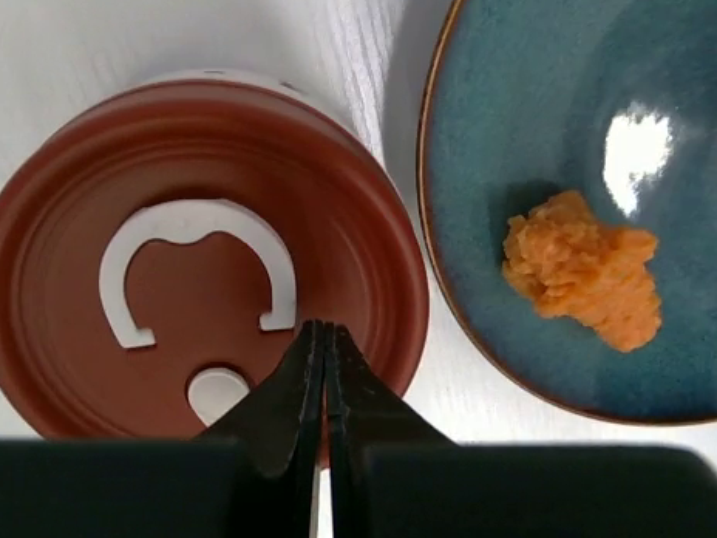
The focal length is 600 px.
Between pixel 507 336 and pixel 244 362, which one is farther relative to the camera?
pixel 507 336

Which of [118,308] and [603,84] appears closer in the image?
[118,308]

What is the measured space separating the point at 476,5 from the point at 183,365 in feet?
0.401

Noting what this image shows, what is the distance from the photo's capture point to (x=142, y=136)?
12.6 cm

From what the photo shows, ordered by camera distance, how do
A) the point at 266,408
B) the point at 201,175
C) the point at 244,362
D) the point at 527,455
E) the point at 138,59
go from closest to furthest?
1. the point at 527,455
2. the point at 266,408
3. the point at 201,175
4. the point at 244,362
5. the point at 138,59

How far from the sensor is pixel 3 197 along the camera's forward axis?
13.0cm

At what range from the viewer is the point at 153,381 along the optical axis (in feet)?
0.499

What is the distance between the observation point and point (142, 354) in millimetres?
149

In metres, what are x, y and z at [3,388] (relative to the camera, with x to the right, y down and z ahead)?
(-0.090, 0.030, 0.149)

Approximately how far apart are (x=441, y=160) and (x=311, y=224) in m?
0.056

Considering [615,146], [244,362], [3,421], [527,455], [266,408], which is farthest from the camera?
[3,421]

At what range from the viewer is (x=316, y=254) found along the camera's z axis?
5.67 inches

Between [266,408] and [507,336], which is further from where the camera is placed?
[507,336]

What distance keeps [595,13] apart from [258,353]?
14.0cm

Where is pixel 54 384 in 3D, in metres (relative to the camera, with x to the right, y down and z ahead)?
(-0.078, 0.030, 0.152)

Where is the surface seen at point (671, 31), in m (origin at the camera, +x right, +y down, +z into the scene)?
(0.097, -0.074, 0.189)

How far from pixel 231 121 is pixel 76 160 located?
3.5 centimetres

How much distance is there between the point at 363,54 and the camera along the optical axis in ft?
0.617

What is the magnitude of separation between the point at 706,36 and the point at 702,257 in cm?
7.9

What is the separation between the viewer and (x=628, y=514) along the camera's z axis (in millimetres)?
32

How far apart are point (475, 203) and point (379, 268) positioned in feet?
0.192

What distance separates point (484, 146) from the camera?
0.187 m

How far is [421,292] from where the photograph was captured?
0.152 m
